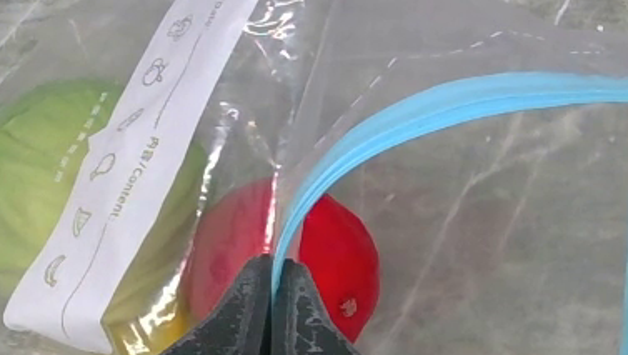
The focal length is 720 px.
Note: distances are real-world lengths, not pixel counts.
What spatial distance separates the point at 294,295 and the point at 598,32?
1.108ft

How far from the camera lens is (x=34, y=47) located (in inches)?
13.80

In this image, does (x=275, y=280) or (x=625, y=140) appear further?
(x=625, y=140)

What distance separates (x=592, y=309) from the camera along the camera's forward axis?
367 millimetres

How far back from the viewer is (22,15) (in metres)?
0.353

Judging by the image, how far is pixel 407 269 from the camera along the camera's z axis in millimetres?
356

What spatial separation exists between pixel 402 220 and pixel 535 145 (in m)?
0.084

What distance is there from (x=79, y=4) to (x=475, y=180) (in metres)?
0.219

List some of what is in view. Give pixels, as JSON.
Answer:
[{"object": "teal-blue zipper", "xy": [475, 99]}, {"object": "clear zip-top bag", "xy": [475, 237]}]

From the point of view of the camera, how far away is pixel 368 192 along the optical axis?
36.1 centimetres

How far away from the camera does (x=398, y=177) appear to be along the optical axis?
0.365 meters

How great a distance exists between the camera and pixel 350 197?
1.178ft

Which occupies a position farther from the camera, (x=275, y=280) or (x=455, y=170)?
(x=455, y=170)

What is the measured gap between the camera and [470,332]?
35.5 centimetres

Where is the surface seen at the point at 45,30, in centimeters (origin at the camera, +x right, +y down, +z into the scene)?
(-13.2, -7.2, 35.3)

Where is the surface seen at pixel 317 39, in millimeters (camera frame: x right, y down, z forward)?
(2, -71, 373)

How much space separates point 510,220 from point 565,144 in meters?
0.054
